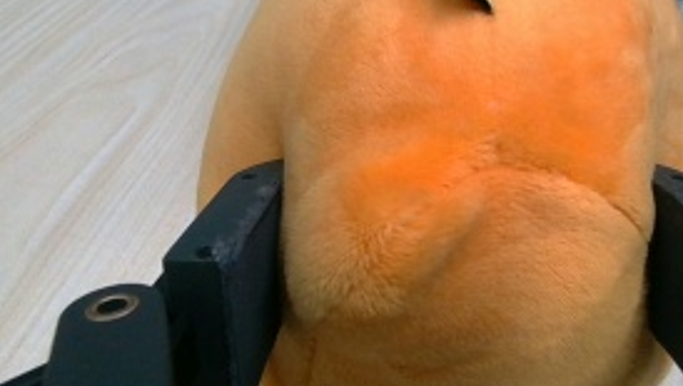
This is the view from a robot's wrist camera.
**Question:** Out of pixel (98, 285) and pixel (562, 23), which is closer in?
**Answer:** pixel (562, 23)

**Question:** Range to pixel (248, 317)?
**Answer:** 7.6 centimeters

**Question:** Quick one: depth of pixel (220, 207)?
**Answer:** 8.1 centimeters

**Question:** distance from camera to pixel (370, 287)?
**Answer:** 7.0 centimeters

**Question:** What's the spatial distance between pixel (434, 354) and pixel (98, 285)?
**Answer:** 12.4 centimeters

